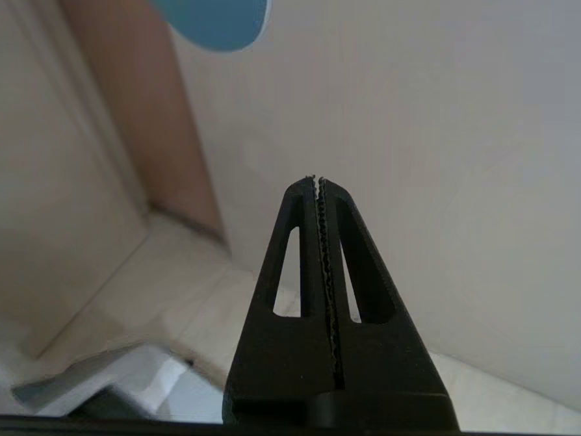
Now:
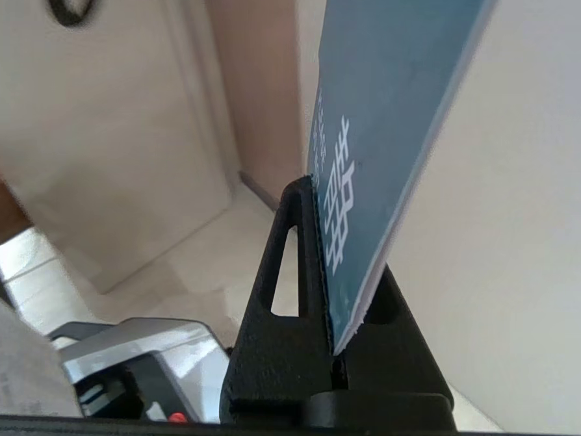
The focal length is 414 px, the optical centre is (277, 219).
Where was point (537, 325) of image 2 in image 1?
[433, 237]
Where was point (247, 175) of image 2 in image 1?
[157, 202]
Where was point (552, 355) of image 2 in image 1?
[452, 258]
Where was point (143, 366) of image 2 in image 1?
[102, 405]
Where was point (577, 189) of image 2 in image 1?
[421, 107]
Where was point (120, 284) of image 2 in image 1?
[52, 345]
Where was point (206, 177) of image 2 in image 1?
[116, 211]
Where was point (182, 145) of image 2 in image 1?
[84, 182]
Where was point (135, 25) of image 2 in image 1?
[11, 71]
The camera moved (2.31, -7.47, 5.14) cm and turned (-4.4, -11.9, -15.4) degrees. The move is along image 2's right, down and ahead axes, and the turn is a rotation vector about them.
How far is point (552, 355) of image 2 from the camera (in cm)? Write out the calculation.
Match in image 1: (452, 258)
Lens distortion: small
Without the rotation = (452, 258) rotated by (4.4, 11.9, 15.4) degrees = (546, 291)
Disparity in y = 291 - 355 = -64 px
Pixels from centre = 291 - 219 = 72 px
Depth = (focal length × move down - pixels from centre × move ahead) / disparity = (414 × (-7.47) - 72 × 5.14) / (-64) = (-3092.58 - 370.08) / (-64) = -3462.66 / (-64) = 54.1 cm
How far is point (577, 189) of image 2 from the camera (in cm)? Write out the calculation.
Match in image 1: (421, 107)
Lens distortion: small
Without the rotation = (421, 107) rotated by (4.4, 11.9, 15.4) degrees = (564, 119)
Disparity in y = 119 - 189 = -70 px
Pixels from centre = 119 - 219 = -100 px
Depth = (focal length × move down - pixels from centre × move ahead) / disparity = (414 × (-7.47) - (-100) × 5.14) / (-70) = (-3092.58 - (-514)) / (-70) = -2578.58 / (-70) = 36.8 cm
